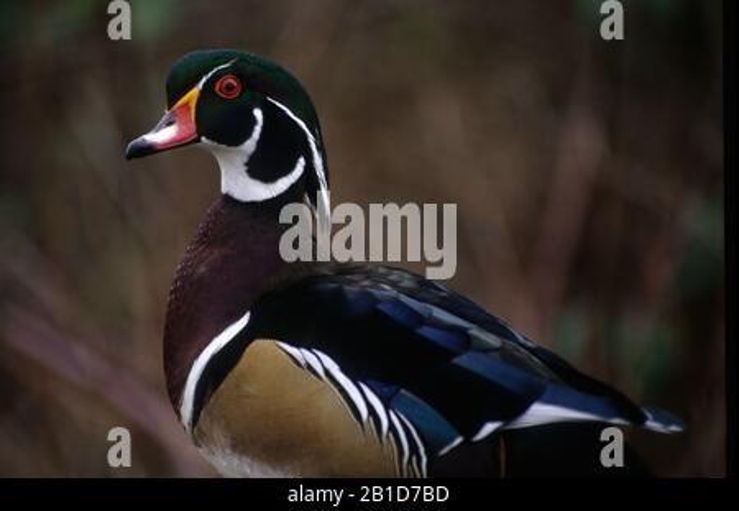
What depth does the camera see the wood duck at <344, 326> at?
0.916 m
